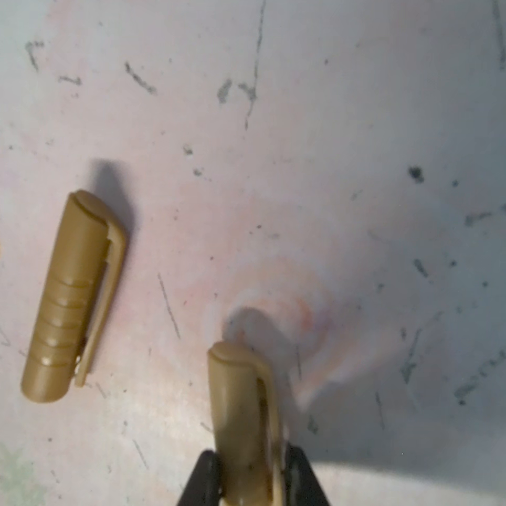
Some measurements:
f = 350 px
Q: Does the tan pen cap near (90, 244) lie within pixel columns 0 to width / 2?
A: Yes.
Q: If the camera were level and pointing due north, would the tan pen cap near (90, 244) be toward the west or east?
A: West.
